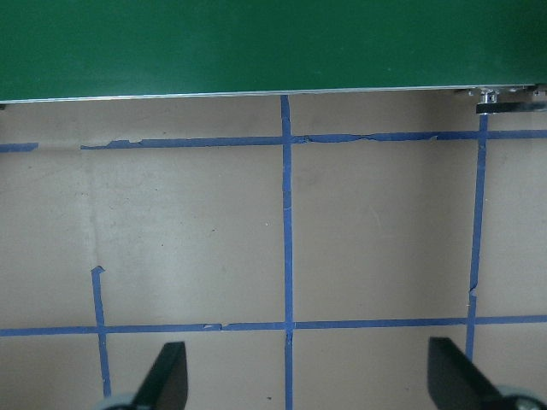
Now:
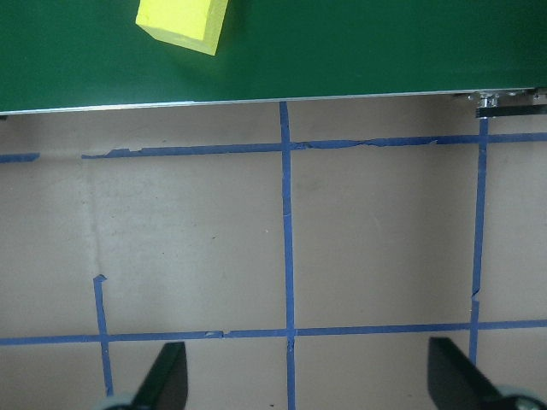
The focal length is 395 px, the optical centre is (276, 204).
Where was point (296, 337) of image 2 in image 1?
[294, 330]
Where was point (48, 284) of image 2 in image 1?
[45, 275]
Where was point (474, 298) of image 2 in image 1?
[472, 293]
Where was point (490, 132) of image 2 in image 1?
[489, 129]
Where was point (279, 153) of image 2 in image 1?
[280, 146]
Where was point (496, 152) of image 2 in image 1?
[495, 148]
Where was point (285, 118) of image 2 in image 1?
[286, 111]
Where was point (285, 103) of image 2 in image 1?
[286, 97]
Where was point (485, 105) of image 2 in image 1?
[485, 101]
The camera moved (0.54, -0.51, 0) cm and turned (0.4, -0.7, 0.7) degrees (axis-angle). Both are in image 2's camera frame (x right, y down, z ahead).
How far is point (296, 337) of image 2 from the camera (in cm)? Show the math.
In image 1: (294, 330)
Lens distortion: small
Without the rotation = (294, 330) rotated by (-0.4, 0.7, -0.7) degrees = (300, 333)
Shift in x = 300 - 296 = 4 px, too small to triangulate
Estimated depth ≈ 51.9 cm
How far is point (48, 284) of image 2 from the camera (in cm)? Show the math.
In image 1: (45, 275)
Lens distortion: small
Without the rotation = (45, 275) rotated by (-0.4, 0.7, -0.7) degrees = (52, 280)
Shift in x = 52 - 48 = 4 px, too small to triangulate
Estimated depth ≈ 51.1 cm
